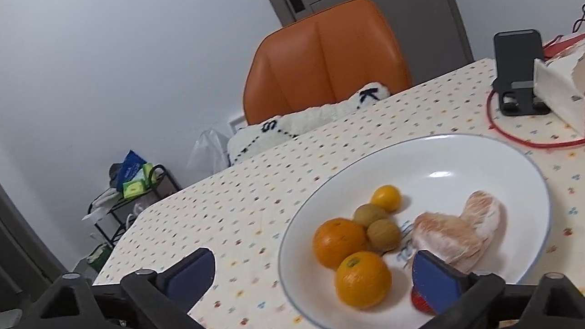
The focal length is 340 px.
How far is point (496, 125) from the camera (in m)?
0.329
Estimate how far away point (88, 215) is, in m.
1.814
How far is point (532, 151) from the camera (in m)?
0.274
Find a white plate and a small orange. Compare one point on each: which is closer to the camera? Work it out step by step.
White plate: at (434, 172), depth ≈ 29.3 cm
Small orange: at (338, 237), depth ≈ 24.7 cm
Compare the depths: 24.7 < 29.3
Closer: small orange
